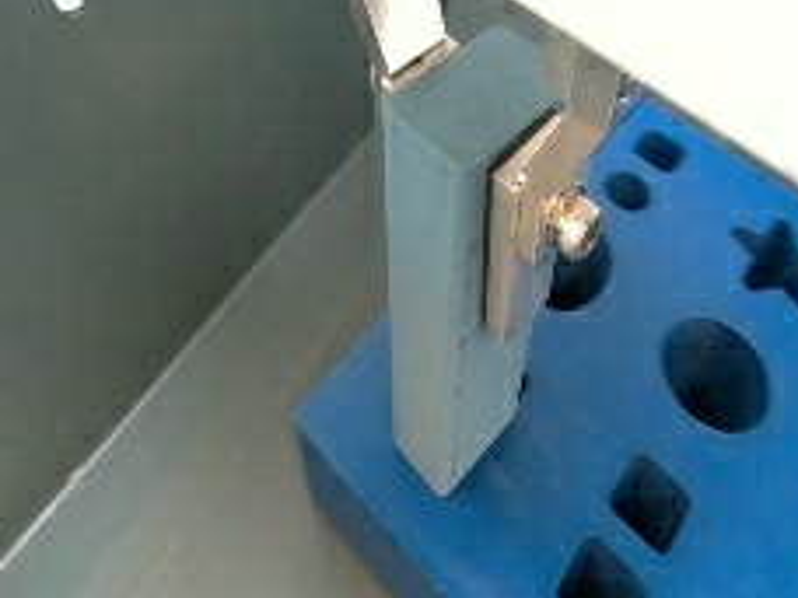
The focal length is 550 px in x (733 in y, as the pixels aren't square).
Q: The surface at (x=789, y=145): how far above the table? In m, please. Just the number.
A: 0.181
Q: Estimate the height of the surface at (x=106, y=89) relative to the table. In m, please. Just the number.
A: 0.089
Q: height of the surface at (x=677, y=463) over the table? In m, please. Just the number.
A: 0.050
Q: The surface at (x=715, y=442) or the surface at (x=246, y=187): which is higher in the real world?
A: surface at (x=715, y=442)
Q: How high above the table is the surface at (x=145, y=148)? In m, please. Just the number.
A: 0.067
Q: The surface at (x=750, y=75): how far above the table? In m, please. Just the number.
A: 0.185
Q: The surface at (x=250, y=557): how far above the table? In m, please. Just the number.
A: 0.000
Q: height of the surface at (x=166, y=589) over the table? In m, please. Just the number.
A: 0.000
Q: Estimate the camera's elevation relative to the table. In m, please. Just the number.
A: 0.218
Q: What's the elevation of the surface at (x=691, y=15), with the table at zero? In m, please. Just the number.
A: 0.186
